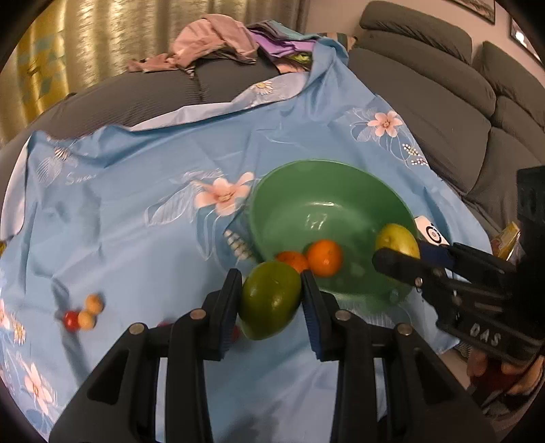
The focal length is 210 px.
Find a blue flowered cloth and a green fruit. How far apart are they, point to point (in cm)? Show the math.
Blue flowered cloth: pixel (133, 217), depth ≈ 25.5 cm
Green fruit: pixel (271, 289), depth ≈ 9.6 cm
Gap across the image ≈ 20.7 cm
Depth gap = 25.5 - 9.6 = 15.9 cm
Straight-line distance = √(gap across the image² + depth gap²) = √(20.7² + 15.9²) = 26.1 cm
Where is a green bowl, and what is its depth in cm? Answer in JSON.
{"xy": [305, 202], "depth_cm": 31.3}
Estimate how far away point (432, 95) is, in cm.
49.9
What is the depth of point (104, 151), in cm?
34.3
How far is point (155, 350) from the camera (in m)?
0.062
